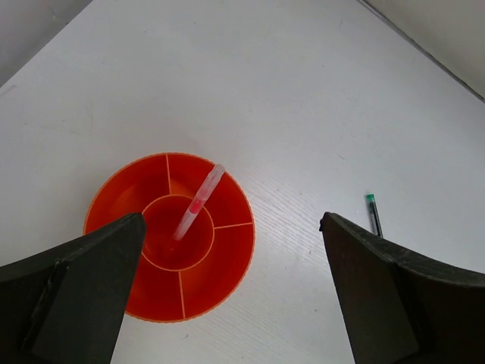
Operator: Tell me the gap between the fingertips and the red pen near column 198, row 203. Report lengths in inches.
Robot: 3.2in
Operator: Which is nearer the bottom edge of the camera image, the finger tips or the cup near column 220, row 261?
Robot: the cup near column 220, row 261
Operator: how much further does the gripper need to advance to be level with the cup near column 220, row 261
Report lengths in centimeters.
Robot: 5.4cm
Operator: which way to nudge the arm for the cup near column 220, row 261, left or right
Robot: left
